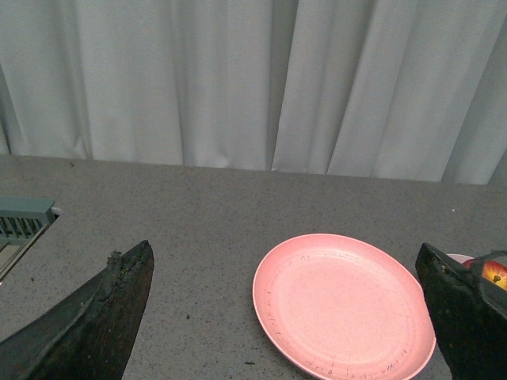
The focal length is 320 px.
The along-axis distance from the fingertips to the apple at (497, 274) works out to 0.205 metres.
The photo places the plate at (342, 309) at a depth of 0.405 metres.
In the gripper's frame, the apple at (497, 274) sits relative to its pointing line, up or down, at 0.211 metres down.
For the TCP to aim directly at the plate at (342, 309), the required in-plane correction is 0.105 metres right and 0.263 metres down.
With the gripper as reference, the apple at (497, 274) sits to the right.
